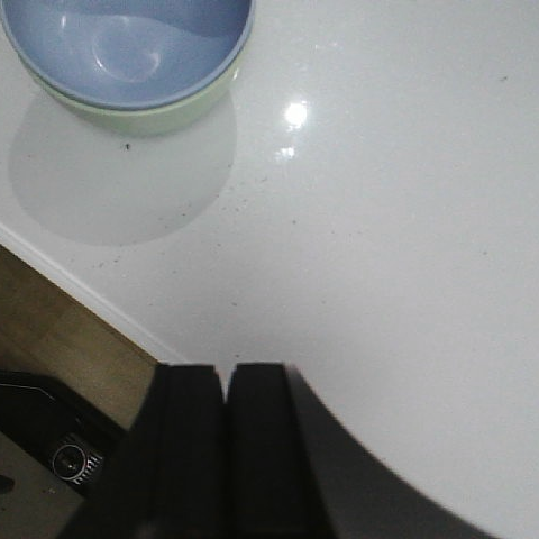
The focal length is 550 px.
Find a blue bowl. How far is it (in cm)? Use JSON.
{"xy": [115, 55], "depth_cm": 35.3}
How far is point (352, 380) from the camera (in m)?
0.300
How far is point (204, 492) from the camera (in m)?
0.076
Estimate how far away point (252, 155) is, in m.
0.343
